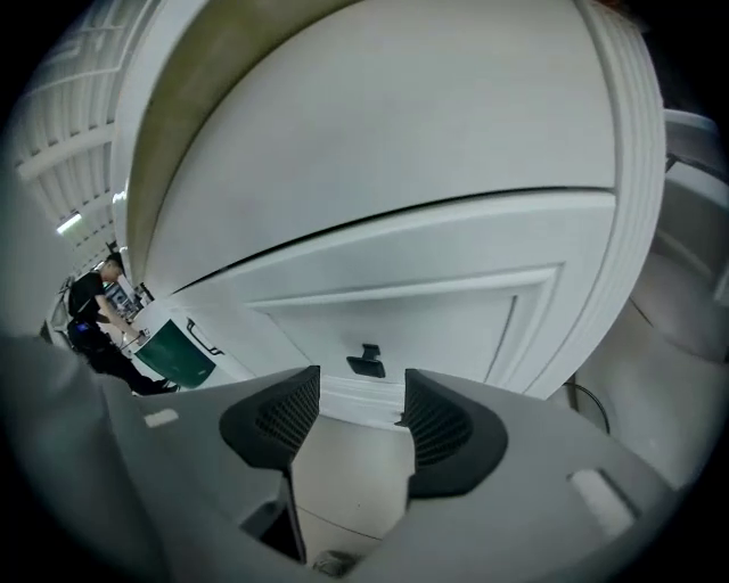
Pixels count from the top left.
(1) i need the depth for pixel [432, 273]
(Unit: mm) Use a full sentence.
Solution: From where the picture was taken, pixel [432, 273] is about 103 mm away.
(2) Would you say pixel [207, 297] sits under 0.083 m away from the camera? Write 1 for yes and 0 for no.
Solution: 0
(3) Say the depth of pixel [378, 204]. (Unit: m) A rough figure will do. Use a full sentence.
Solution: The estimated depth of pixel [378, 204] from the camera is 0.09 m.
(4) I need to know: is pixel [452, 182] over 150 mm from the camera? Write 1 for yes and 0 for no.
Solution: 0
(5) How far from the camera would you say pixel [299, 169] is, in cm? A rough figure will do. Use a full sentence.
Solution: Seen from the camera, pixel [299, 169] lies at a depth of 8 cm.
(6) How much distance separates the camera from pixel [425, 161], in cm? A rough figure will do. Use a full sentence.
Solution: Relative to the camera, pixel [425, 161] sits at a depth of 7 cm.
